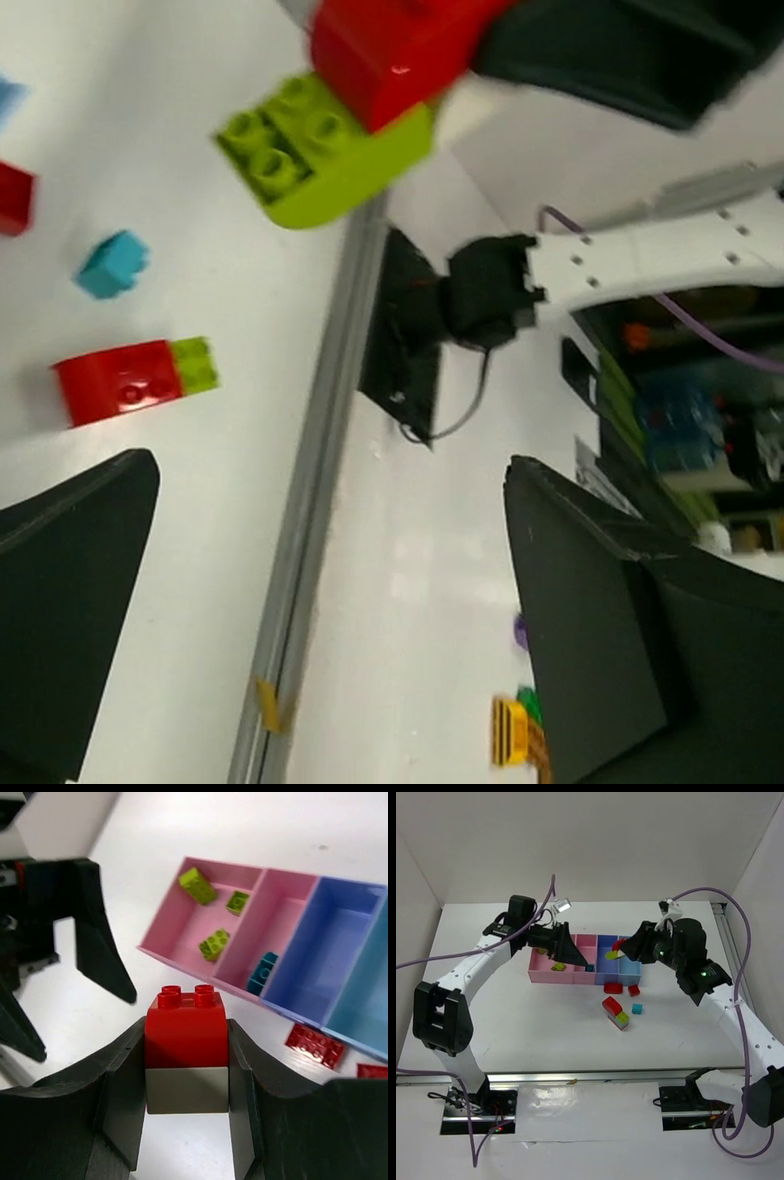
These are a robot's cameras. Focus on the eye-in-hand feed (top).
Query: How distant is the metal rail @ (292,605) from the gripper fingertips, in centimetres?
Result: I'd put it at 34.6 cm.
